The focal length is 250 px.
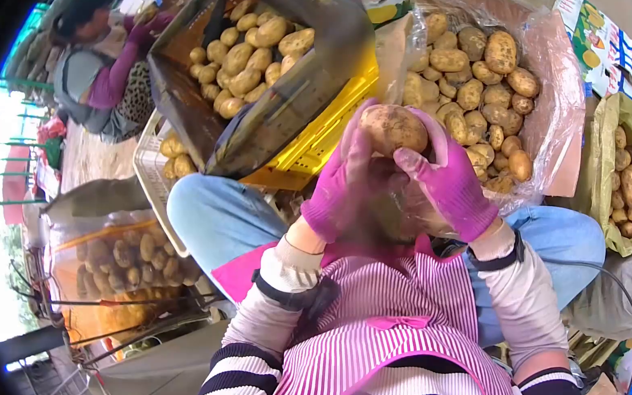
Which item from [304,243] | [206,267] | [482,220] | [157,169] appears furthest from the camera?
[157,169]

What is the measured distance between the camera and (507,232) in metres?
0.21

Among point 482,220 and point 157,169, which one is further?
point 157,169

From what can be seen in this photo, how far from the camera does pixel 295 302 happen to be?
31.4 cm

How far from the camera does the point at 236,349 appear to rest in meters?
0.27

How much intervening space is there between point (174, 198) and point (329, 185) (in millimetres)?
271

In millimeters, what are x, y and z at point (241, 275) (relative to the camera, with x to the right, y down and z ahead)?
(-128, 127, 393)

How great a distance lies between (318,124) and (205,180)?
11.58 inches

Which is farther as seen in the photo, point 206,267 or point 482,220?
point 206,267

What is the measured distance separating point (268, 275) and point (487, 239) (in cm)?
26.5

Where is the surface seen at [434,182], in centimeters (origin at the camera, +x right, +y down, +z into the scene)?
(11.9, -1.6, 23.1)

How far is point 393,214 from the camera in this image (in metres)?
0.75

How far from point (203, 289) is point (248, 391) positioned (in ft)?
3.21

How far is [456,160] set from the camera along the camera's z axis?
0.754ft

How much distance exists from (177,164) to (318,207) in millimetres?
767

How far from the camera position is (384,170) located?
11.86 inches

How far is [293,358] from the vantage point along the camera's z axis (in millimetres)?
266

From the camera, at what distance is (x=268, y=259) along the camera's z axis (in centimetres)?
31.2

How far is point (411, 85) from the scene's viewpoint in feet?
1.78

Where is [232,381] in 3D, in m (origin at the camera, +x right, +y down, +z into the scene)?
(-0.096, 0.186, 0.196)

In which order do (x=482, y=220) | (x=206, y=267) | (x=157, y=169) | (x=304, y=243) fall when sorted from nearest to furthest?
(x=482, y=220) → (x=304, y=243) → (x=206, y=267) → (x=157, y=169)

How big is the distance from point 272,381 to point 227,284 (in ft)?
0.69

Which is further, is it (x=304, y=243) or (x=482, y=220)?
(x=304, y=243)
